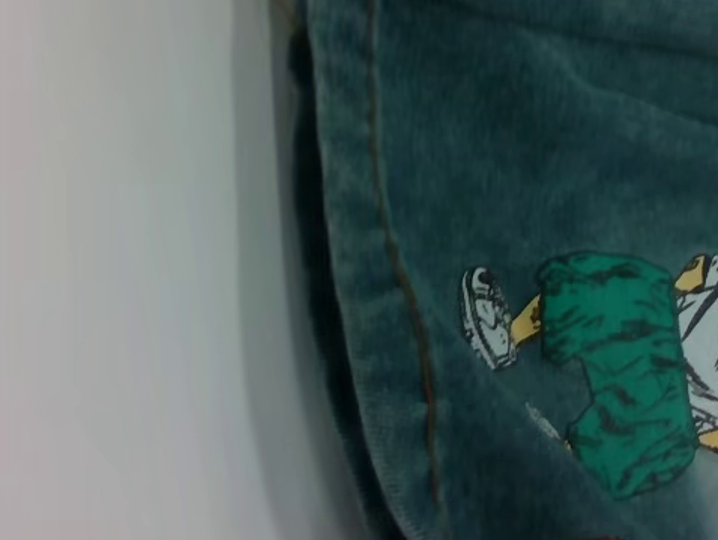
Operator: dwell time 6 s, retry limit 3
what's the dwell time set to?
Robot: 6 s
Operator: Would you say the hem stitching seen at (x=400, y=274) or the player seen at (x=678, y=364) is farther from the camera?
Robot: The player, by depth.
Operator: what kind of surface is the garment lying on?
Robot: It's on a plain, smooth whitish surface.
Operator: camera distance: the point at (x=89, y=385) less than the point at (x=530, y=202)? Yes or no?
Robot: yes
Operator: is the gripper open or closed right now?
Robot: Can't tell, the gripper isn't visible in this photo.
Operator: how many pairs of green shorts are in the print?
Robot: There is one pair of green shorts in the print.
